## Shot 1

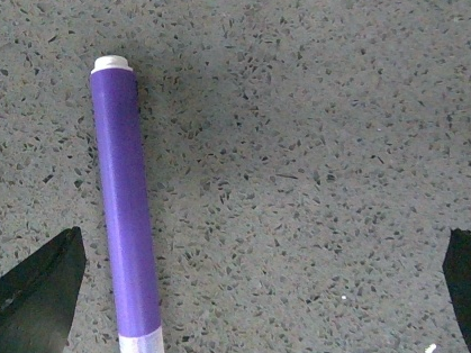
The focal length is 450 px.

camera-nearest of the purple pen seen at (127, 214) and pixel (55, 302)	Pixel (55, 302).
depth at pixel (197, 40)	17cm.
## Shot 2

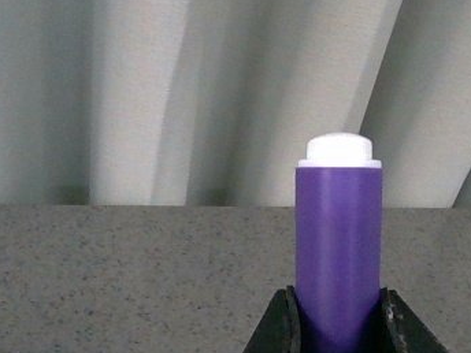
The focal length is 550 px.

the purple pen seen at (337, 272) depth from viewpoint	9cm.
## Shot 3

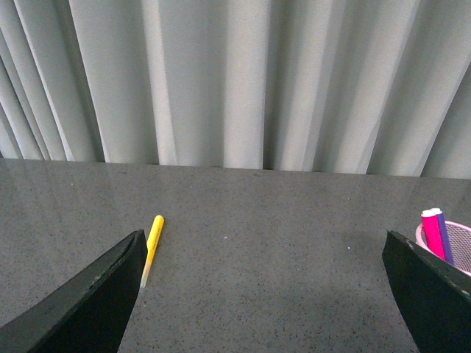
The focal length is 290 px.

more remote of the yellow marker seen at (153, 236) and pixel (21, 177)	Pixel (21, 177).
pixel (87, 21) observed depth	51cm.
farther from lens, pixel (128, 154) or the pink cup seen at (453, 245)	Pixel (128, 154).
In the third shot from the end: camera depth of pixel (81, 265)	10cm.
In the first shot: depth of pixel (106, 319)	16cm.
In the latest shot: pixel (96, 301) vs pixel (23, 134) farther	Pixel (23, 134).
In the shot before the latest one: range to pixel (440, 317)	38cm.
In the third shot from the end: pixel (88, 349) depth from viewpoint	16cm.
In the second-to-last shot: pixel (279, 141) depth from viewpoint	44cm.
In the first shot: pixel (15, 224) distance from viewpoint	16cm.
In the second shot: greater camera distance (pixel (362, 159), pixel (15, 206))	Pixel (15, 206).
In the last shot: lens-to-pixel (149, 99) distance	63cm.
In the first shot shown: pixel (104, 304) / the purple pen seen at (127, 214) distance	4cm.
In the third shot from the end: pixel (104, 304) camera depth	16cm.
